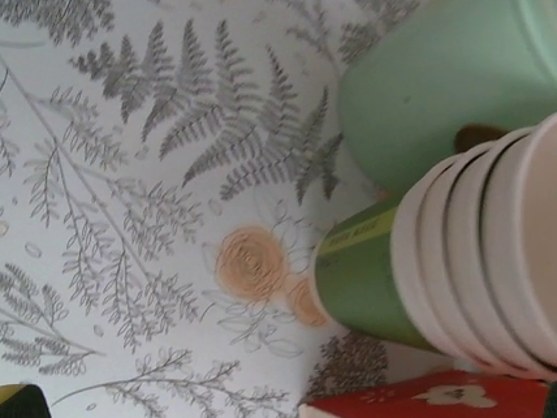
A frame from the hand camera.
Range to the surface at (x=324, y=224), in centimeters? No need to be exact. around 30 centimeters
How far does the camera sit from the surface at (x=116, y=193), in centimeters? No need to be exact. around 25 centimeters
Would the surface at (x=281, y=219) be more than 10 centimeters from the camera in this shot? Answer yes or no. yes
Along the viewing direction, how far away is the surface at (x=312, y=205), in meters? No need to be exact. around 0.30 meters
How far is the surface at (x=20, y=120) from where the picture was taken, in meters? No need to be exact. around 0.24 meters
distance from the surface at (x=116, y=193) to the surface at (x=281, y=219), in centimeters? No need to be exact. around 9 centimeters
